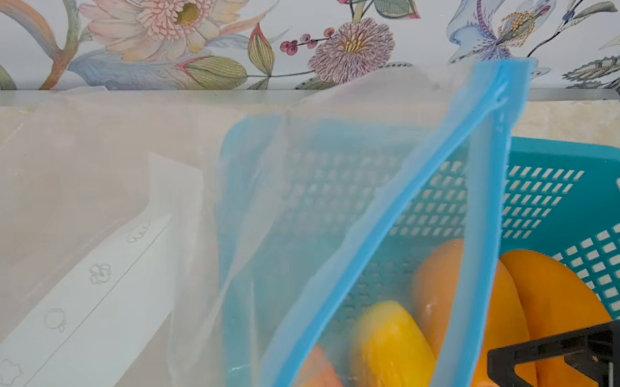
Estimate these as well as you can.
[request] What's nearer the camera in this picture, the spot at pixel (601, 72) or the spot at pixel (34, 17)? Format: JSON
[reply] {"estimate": "spot at pixel (34, 17)"}
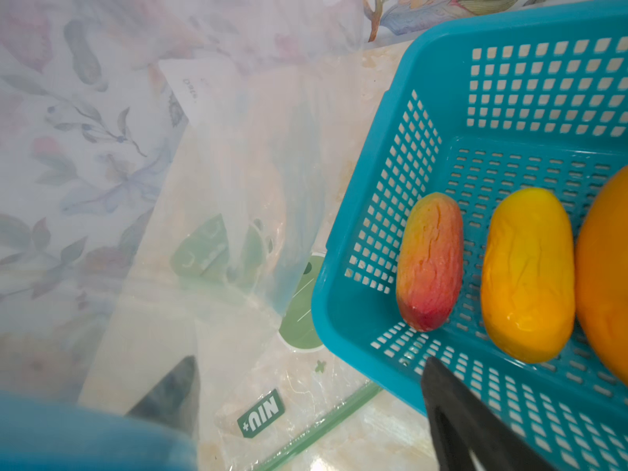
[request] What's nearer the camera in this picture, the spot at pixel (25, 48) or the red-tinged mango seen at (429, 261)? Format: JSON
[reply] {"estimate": "red-tinged mango seen at (429, 261)"}
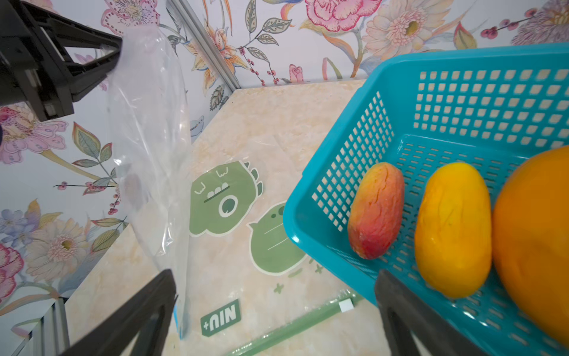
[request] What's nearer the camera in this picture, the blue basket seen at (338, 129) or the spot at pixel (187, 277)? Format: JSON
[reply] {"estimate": "blue basket seen at (338, 129)"}
